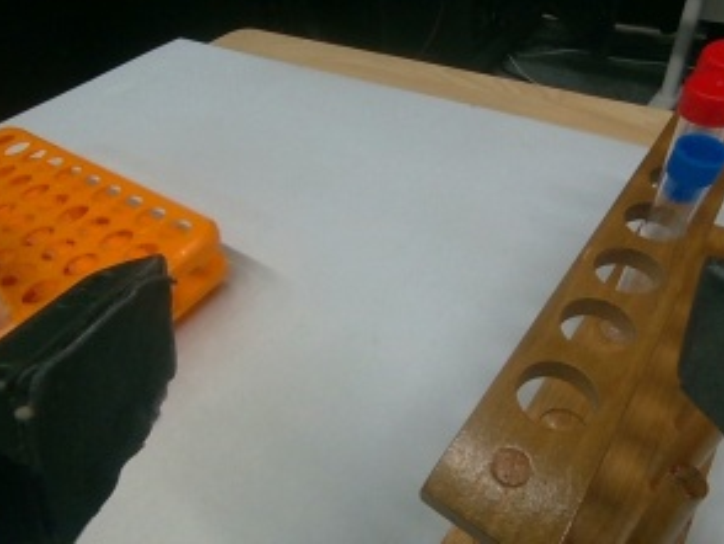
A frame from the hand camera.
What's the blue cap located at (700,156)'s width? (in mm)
14 millimeters
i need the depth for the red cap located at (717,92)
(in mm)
179 millimeters
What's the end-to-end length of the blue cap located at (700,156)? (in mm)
22 millimeters
